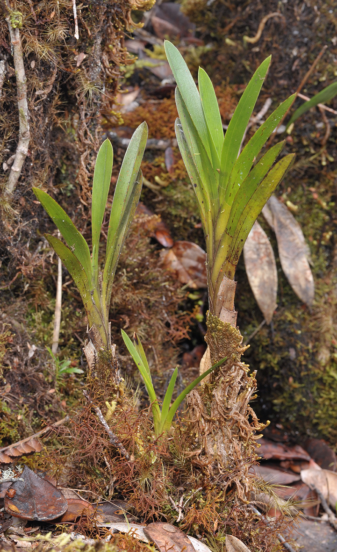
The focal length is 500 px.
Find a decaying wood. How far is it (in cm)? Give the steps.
Position in the image: (225, 412)
Edge pixels: (217, 317), (225, 488)
Apparent size = √((225 - 217)² + (488 - 317)²) = 171 px
True size ≈ 12.0 cm
Depth = focal length · true size / apparent size = 500 · 12.0 / 171 = 35.1 cm
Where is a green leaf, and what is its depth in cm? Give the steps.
Position in the image: (124, 204)
Edge pixels: (106, 304), (144, 121)
Apparent size = √((144 - 106)² + (304 - 121)²) = 187 px
True size ≈ 13.4 cm
Depth = focal length · true size / apparent size = 500 · 13.4 / 187 = 35.8 cm
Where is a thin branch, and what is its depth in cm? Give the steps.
Position in the image: (58, 308)
Edge pixels: (54, 353), (60, 234)
Apparent size = √((60 - 54)² + (353 - 234)²) = 119 px
True size ≈ 10.8 cm
Depth = focal length · true size / apparent size = 500 · 10.8 / 119 = 45.4 cm
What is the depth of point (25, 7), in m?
0.373
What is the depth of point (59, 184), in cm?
45.4
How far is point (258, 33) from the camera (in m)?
0.608
